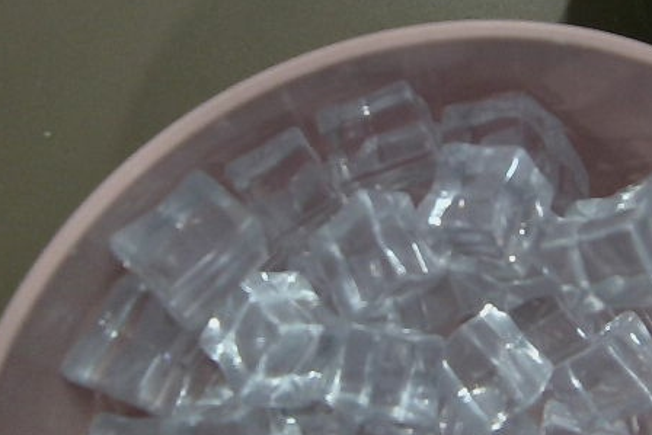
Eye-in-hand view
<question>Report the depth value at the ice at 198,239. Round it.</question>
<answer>14 cm</answer>
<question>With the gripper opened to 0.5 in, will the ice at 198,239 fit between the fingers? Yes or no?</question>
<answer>no</answer>
